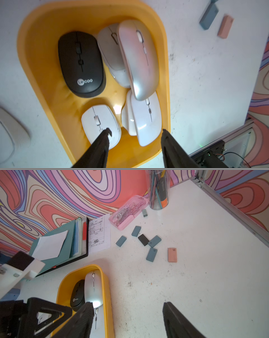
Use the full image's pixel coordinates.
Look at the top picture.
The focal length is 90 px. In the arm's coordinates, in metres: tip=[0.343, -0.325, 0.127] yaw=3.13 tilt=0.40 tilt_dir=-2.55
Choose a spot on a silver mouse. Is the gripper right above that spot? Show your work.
Silver mouse: pixel (139, 58)
Where the gripper would land: (117, 95)
Gap right in the image ≈ 0.023 m
Gap up in the image ≈ 0.071 m
Image right, in the arm's axes = (cos(yaw), sin(yaw)) = (cos(3.13), sin(3.13)) = (-1.000, 0.012)
Image up, in the arm's axes = (-sin(yaw), cos(yaw)) = (-0.012, -1.000)
Move = gap right × image right + gap up × image up = 0.023 × (-1.000, 0.012) + 0.071 × (-0.012, -1.000) = (-0.024, -0.071) m
New position = tip + move = (0.343, -0.325) + (-0.024, -0.071) = (0.319, -0.396) m
Distance to move = √((-0.024)² + (-0.071)²) = 0.075 m
Lined up (within 0.02 m)? 0.075 ≥ 0.02, so no
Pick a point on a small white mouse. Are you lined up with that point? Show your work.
Small white mouse: pixel (100, 120)
Where the gripper would land: (117, 95)
Gap right in the image ≈ -0.036 m
Gap up in the image ≈ -0.034 m
Image right, in the arm's axes = (cos(yaw), sin(yaw)) = (cos(3.13), sin(3.13)) = (-1.000, 0.012)
Image up, in the arm's axes = (-sin(yaw), cos(yaw)) = (-0.012, -1.000)
Move = gap right × image right + gap up × image up = -0.036 × (-1.000, 0.012) + (-0.034) × (-0.012, -1.000) = (0.036, 0.034) m
New position = tip + move = (0.343, -0.325) + (0.036, 0.034) = (0.379, -0.291) m
Distance to move = √(0.036² + 0.034²) = 0.050 m
Lined up (within 0.02 m)? 0.050 ≥ 0.02, so no
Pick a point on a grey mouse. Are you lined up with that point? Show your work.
Grey mouse: pixel (110, 53)
Where the gripper would land: (117, 95)
Gap right in the image ≈ -0.012 m
Gap up in the image ≈ 0.077 m
Image right, in the arm's axes = (cos(yaw), sin(yaw)) = (cos(3.13), sin(3.13)) = (-1.000, 0.012)
Image up, in the arm's axes = (-sin(yaw), cos(yaw)) = (-0.012, -1.000)
Move = gap right × image right + gap up × image up = -0.012 × (-1.000, 0.012) + 0.077 × (-0.012, -1.000) = (0.011, -0.077) m
New position = tip + move = (0.343, -0.325) + (0.011, -0.077) = (0.354, -0.402) m
Distance to move = √(0.011² + (-0.077)²) = 0.078 m
Lined up (within 0.02 m)? 0.078 ≥ 0.02, so no
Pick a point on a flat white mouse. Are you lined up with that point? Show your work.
Flat white mouse: pixel (145, 122)
Where the gripper would land: (117, 95)
Gap right in the image ≈ 0.039 m
Gap up in the image ≈ -0.032 m
Image right, in the arm's axes = (cos(yaw), sin(yaw)) = (cos(3.13), sin(3.13)) = (-1.000, 0.012)
Image up, in the arm's axes = (-sin(yaw), cos(yaw)) = (-0.012, -1.000)
Move = gap right × image right + gap up × image up = 0.039 × (-1.000, 0.012) + (-0.032) × (-0.012, -1.000) = (-0.039, 0.032) m
New position = tip + move = (0.343, -0.325) + (-0.039, 0.032) = (0.304, -0.293) m
Distance to move = √((-0.039)² + 0.032²) = 0.050 m
Lined up (within 0.02 m)? 0.050 ≥ 0.02, so no
